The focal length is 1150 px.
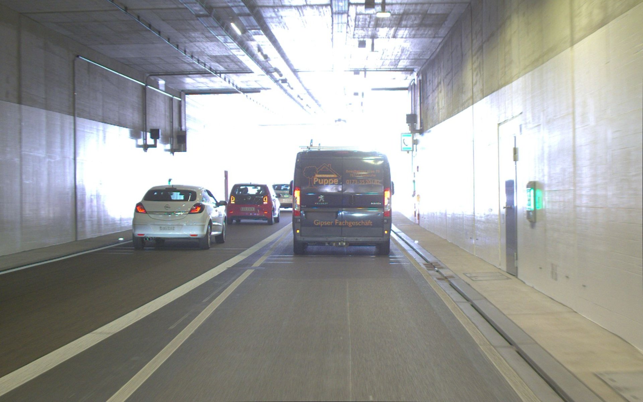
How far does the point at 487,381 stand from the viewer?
911 centimetres

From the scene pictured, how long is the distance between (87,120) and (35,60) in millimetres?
4415

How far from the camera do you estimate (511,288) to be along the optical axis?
16.2m

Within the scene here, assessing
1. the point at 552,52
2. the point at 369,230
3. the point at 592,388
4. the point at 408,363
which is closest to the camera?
the point at 592,388

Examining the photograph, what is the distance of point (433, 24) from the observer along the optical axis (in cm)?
2604

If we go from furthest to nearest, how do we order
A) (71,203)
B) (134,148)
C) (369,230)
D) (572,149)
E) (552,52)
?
(134,148), (71,203), (369,230), (552,52), (572,149)

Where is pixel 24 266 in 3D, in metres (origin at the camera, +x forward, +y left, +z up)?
(19.96, 5.12, -1.20)

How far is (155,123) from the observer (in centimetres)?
3689

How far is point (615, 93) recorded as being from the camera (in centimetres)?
1142

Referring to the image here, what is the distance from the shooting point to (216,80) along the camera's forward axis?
40.0 metres

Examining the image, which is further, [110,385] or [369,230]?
[369,230]

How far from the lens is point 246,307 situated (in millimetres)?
14369

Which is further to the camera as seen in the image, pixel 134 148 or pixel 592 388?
pixel 134 148

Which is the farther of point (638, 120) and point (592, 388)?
point (638, 120)

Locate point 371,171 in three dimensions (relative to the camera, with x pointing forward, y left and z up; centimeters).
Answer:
(2272, -103, 51)

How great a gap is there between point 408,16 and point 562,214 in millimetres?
11143

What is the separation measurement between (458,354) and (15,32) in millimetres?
14856

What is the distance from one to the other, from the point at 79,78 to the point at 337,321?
16361 millimetres

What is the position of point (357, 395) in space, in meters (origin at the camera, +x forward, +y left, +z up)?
(8.48, -0.28, -1.46)

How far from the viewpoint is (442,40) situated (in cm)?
2917

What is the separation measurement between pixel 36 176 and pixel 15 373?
49.4ft

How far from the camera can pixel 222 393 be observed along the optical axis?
28.0ft

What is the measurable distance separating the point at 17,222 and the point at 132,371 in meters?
13.8
